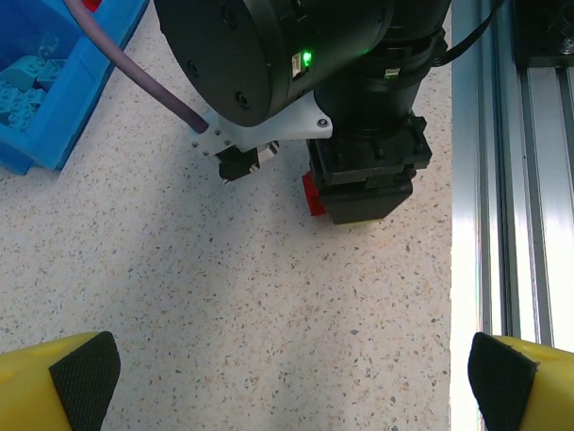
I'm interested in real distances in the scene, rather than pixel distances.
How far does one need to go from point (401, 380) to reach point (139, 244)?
0.236 meters

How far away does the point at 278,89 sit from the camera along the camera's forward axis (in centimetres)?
10.9

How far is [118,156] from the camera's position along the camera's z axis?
371 millimetres

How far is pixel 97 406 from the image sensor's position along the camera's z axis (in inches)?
3.36

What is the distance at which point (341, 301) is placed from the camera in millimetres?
266

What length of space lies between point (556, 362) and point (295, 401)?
202 mm

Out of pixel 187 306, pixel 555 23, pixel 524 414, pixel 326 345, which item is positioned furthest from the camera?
pixel 555 23

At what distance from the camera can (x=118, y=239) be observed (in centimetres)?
32.7

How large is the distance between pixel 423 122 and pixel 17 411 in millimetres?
215

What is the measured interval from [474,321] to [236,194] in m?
0.208

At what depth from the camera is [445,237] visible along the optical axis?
0.889 ft

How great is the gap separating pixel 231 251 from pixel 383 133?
158mm

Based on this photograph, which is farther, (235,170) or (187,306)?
(187,306)

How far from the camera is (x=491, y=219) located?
0.272 metres

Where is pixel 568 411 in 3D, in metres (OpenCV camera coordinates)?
(0.047, 0.033, 0.061)

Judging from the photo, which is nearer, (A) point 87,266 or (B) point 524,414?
(B) point 524,414

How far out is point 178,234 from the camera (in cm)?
31.7

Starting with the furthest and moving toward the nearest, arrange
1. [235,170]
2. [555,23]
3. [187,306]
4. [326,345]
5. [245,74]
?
1. [555,23]
2. [187,306]
3. [326,345]
4. [235,170]
5. [245,74]

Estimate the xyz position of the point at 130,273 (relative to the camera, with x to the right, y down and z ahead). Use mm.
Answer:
(-133, 49, 310)

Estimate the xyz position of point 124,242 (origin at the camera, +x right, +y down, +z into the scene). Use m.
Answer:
(-0.144, 0.024, 0.325)

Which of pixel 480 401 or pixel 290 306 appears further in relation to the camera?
pixel 290 306

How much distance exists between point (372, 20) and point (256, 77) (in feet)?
0.152

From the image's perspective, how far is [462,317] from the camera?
0.807ft
